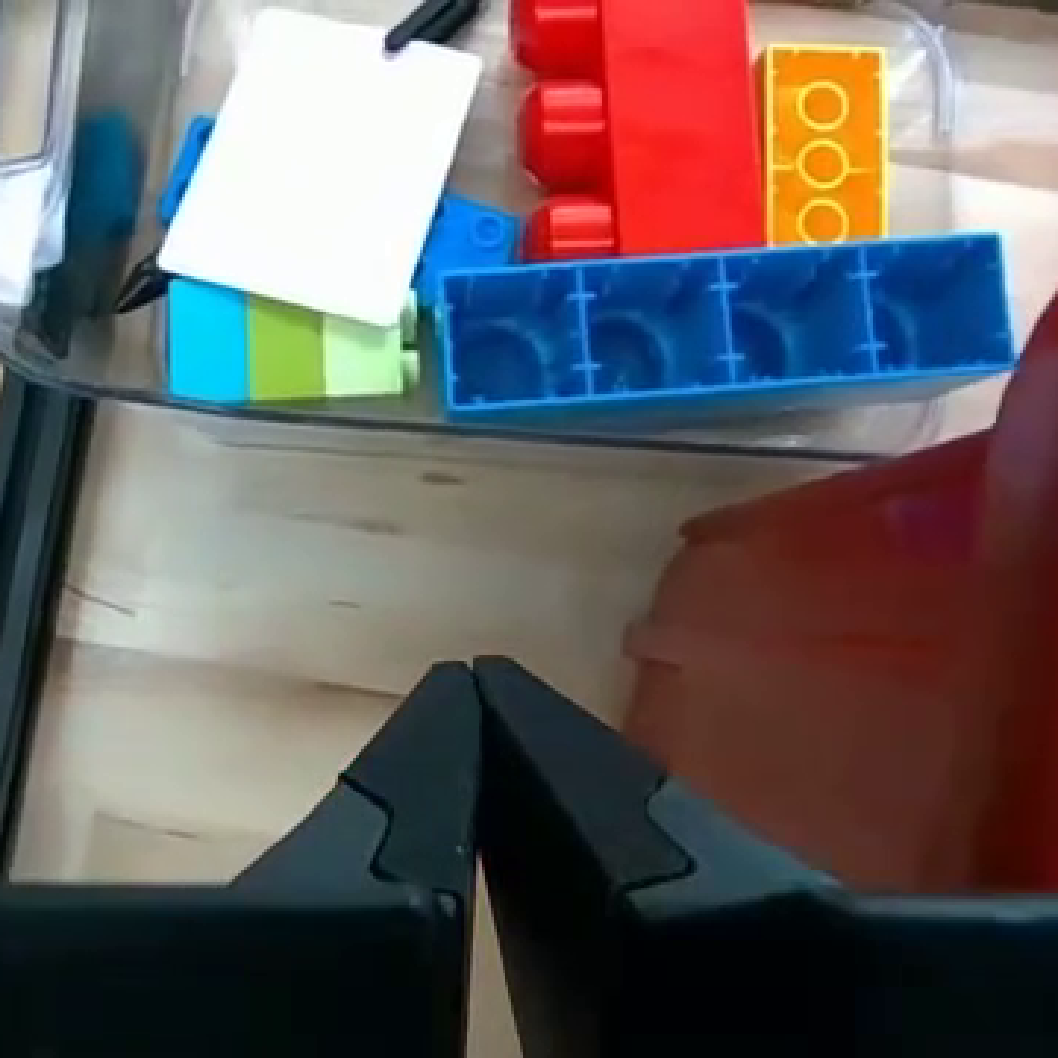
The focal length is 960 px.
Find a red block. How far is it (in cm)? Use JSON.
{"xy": [642, 160], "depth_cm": 23.4}
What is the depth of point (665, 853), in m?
0.062
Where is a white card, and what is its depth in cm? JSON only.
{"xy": [315, 189], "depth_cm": 23.4}
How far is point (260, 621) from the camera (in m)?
0.268
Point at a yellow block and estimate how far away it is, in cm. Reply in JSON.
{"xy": [818, 77], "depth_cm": 24.3}
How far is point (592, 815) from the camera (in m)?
0.067
